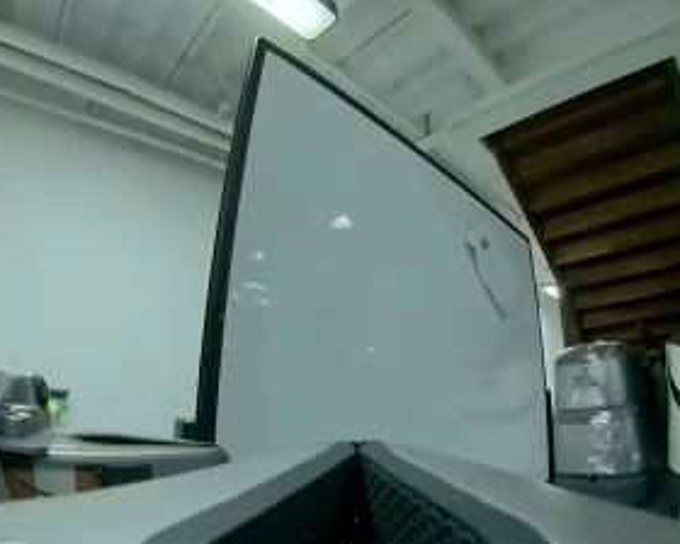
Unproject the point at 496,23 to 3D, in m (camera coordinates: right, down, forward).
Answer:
(0.793, -1.281, 1.569)

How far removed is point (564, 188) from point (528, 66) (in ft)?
3.227

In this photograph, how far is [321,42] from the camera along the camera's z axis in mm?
1791

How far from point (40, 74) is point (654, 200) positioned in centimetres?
379.0

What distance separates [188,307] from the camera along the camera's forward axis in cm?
211.6

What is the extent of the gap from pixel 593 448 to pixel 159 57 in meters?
3.530

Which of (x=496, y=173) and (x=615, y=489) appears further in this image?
(x=496, y=173)

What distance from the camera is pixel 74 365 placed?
1.617 metres

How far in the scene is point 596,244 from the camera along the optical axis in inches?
96.10

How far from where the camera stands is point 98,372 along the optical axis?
168.9cm

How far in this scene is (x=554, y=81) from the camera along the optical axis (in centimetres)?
160.5

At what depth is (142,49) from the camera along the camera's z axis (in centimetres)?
178.0

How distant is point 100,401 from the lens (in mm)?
1652

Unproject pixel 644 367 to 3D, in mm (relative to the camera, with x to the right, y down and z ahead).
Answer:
(2070, 665, 2011)

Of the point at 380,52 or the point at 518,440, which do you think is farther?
the point at 380,52

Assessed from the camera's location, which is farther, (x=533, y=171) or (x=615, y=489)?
(x=533, y=171)

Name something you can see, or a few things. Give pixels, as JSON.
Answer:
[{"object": "whiteboard", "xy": [358, 302]}]

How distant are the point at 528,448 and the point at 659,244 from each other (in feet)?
7.521
